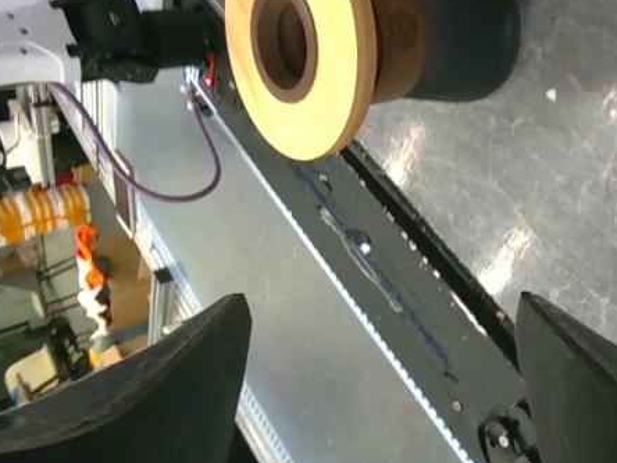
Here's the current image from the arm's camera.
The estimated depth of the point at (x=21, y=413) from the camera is 8.4 centimeters.
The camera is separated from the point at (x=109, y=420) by 8.0 centimeters.
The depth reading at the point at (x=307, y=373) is 71.5 centimeters.
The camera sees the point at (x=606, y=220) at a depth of 33.2 centimeters.
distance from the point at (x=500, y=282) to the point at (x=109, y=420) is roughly 37.5 centimeters
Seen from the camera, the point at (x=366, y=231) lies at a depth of 53.8 centimeters.
